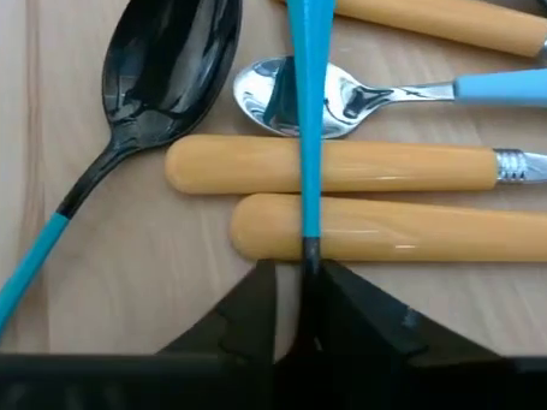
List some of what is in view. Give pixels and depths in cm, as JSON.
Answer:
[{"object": "black-bowled spoon", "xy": [172, 61], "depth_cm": 10.1}, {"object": "thin blue-handled spoon", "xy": [307, 132], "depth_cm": 9.7}]

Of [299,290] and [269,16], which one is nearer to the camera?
[299,290]

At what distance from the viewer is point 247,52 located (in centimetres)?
11.9

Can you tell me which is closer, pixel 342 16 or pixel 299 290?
pixel 299 290

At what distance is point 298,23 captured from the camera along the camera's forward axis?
104mm

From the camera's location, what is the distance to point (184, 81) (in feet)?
0.33

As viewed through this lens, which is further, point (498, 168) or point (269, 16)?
point (269, 16)

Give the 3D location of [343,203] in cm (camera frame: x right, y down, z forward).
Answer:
(1.7, 0.0, 9.8)

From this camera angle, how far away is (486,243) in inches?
3.79

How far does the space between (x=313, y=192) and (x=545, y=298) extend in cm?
6.9

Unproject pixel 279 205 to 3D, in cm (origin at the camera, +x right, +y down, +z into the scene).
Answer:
(0.1, 0.0, 9.7)

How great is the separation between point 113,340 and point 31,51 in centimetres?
9.3

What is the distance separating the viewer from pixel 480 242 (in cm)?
9.6

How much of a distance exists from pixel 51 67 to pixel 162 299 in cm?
8.1

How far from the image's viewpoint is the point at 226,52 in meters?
0.10

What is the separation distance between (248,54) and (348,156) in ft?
0.16

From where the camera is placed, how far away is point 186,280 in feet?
0.32

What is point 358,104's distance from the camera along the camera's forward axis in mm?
107
